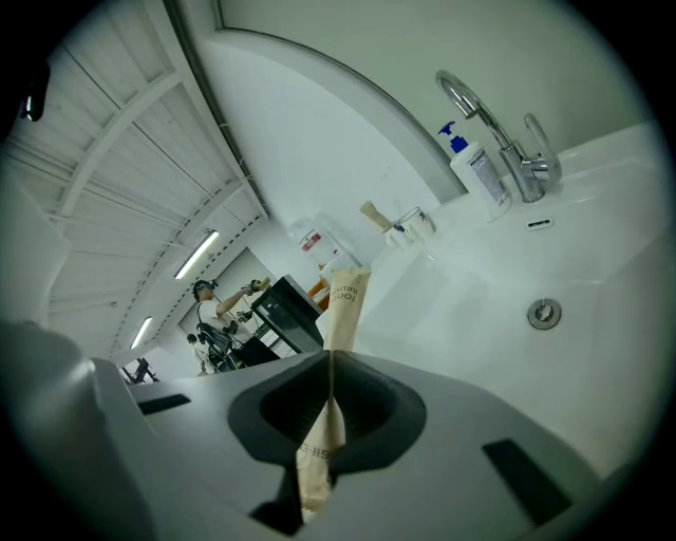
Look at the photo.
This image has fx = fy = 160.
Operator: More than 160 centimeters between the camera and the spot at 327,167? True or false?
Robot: false
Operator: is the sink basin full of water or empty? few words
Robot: Empty, no standing water
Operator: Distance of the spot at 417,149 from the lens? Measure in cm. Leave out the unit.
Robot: 39.9
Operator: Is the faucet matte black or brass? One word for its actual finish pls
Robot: Chrome
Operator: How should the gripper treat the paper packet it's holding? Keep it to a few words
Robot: Grip lightly, avoid tearing the paper
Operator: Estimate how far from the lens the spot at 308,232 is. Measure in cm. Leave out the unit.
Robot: 135.4
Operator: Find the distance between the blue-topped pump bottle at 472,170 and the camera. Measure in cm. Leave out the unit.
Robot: 20.3
